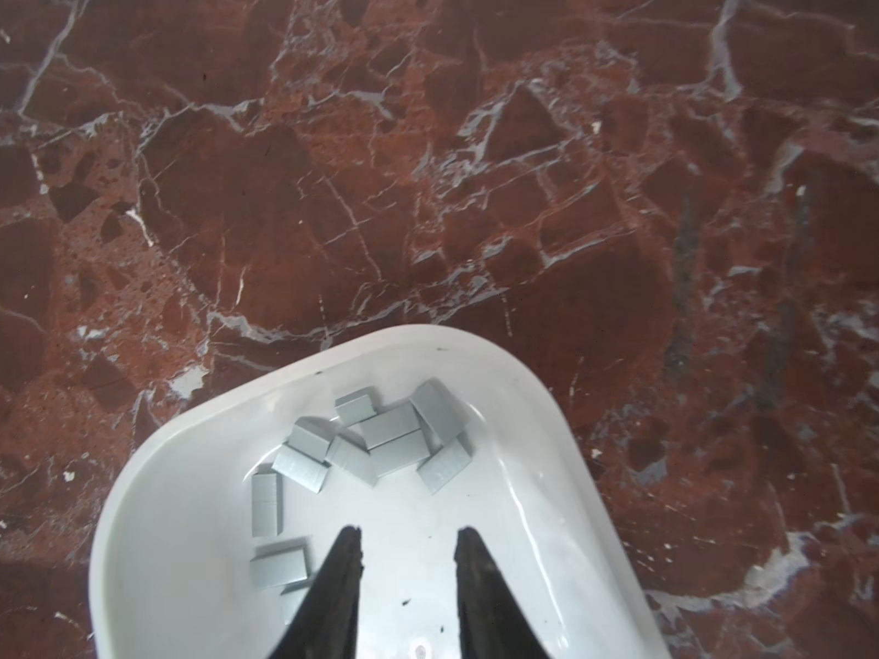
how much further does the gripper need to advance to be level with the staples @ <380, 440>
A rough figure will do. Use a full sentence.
The approach-axis offset between the TCP and the staples @ <380, 440> is 8 centimeters.
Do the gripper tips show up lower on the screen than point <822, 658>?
No.
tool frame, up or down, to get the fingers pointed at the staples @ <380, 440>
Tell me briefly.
You'd move down.
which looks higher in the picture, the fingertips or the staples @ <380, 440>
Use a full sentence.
The staples @ <380, 440> is higher in the picture.
